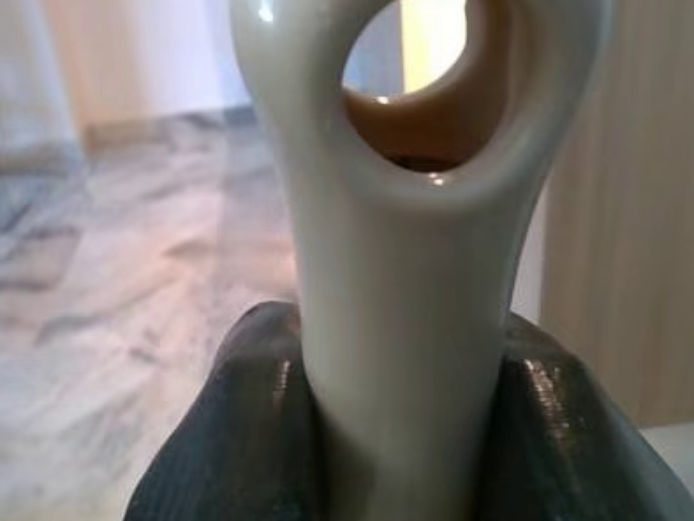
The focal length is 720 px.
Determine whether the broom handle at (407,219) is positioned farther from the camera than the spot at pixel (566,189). nope
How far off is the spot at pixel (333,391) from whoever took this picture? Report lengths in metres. 0.070 m
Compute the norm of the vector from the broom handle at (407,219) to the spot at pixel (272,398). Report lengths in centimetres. 2.3 cm
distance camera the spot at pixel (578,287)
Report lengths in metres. 1.016 m
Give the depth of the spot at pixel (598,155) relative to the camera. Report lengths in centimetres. 91.6 cm
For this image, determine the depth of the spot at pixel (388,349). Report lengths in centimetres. 6.5 cm
